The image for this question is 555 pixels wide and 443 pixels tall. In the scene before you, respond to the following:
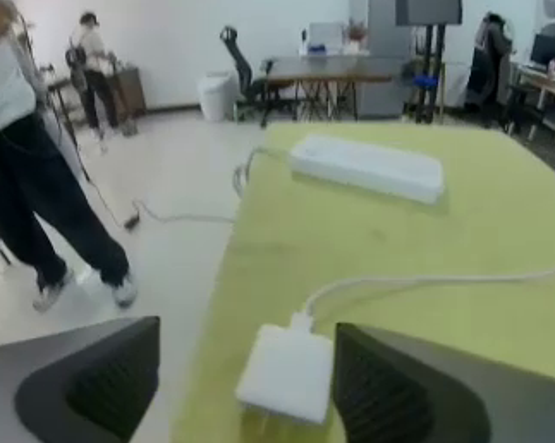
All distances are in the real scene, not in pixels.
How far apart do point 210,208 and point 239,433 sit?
155.4 centimetres

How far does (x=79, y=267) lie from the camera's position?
1236 millimetres

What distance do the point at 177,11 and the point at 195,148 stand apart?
1965mm

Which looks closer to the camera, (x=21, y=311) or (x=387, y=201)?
(x=387, y=201)

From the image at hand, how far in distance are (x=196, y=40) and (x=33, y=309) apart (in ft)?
10.878

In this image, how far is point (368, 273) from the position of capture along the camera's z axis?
0.804 feet

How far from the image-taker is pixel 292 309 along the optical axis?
21.9 cm

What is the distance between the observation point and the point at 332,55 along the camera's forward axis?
182.7 centimetres

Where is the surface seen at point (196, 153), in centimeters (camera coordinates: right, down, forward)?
(-74.9, -63.0, 227.5)

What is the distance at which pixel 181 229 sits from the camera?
1495mm

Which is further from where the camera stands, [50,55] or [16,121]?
[50,55]

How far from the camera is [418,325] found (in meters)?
0.200

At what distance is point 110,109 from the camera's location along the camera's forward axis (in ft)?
8.682

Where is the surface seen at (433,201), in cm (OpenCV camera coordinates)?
(20.1, -2.2, 31.0)

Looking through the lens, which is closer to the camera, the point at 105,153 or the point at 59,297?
the point at 59,297

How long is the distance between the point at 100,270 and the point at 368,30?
2.912 m

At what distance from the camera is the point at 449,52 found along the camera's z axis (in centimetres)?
241.5
